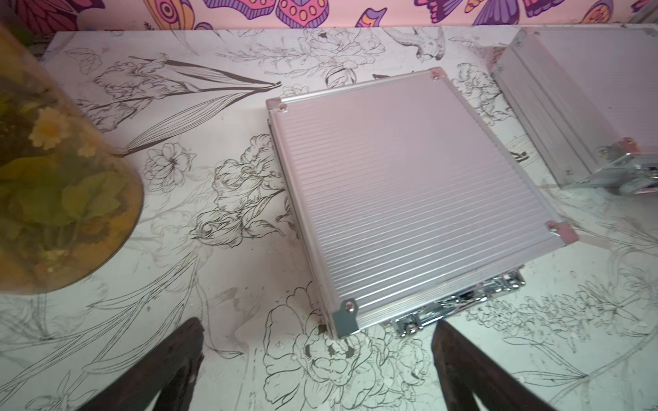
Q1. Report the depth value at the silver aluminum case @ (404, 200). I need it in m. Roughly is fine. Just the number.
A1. 0.19

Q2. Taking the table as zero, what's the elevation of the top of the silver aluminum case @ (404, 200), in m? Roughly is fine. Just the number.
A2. 0.06

